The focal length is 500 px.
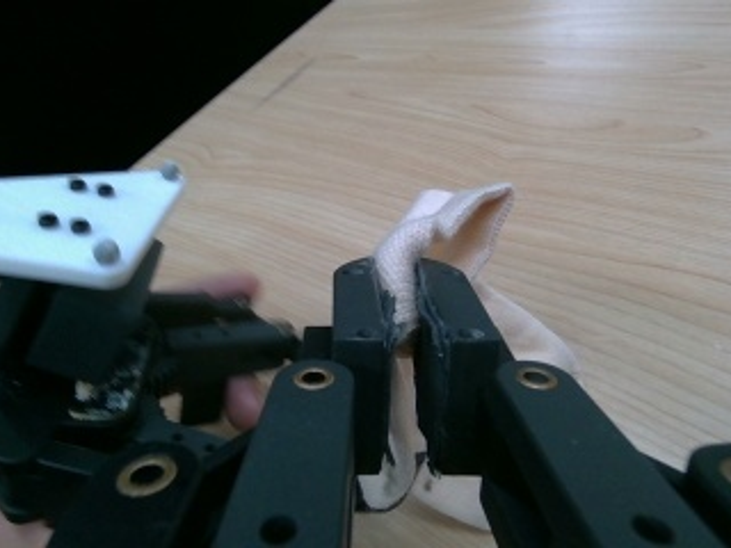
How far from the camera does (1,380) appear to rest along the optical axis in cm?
10.7

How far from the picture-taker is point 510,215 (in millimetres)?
270

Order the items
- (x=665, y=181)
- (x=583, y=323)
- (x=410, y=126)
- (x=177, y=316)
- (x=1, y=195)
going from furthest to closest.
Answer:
(x=410, y=126) → (x=665, y=181) → (x=583, y=323) → (x=177, y=316) → (x=1, y=195)

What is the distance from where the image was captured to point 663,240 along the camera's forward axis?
229 mm

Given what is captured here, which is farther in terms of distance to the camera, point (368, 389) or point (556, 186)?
point (556, 186)

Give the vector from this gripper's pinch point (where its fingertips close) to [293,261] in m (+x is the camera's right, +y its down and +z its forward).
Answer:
(-0.050, -0.014, 0.188)

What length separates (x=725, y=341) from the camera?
192mm

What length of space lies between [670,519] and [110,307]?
0.451ft

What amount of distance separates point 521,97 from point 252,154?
0.210 m

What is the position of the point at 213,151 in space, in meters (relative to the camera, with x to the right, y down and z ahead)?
(-0.132, -0.106, 0.428)

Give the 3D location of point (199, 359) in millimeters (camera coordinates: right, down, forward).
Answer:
(-58, 30, 174)

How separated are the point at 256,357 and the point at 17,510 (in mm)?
93

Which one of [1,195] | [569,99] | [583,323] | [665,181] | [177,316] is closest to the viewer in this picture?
[1,195]

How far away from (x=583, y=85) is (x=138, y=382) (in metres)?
0.316

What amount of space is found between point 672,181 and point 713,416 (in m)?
0.125

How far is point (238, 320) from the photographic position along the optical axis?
0.194 meters

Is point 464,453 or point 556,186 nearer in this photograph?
point 464,453

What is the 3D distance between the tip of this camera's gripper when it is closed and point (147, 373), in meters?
0.086

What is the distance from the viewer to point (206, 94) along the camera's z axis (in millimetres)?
617

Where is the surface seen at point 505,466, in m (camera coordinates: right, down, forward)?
(0.019, 0.026, 0.068)

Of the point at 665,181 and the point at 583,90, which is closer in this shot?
the point at 665,181

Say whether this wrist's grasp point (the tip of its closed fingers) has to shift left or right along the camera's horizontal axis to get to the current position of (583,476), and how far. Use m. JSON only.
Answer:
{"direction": "right", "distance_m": 0.016}

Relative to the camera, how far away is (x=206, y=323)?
7.37 inches

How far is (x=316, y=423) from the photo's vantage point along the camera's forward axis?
0.197ft

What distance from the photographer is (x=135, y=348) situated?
150mm

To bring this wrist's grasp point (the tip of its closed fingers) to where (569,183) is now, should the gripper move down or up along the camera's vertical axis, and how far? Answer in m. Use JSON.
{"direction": "up", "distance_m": 0.055}

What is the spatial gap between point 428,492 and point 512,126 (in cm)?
23.2
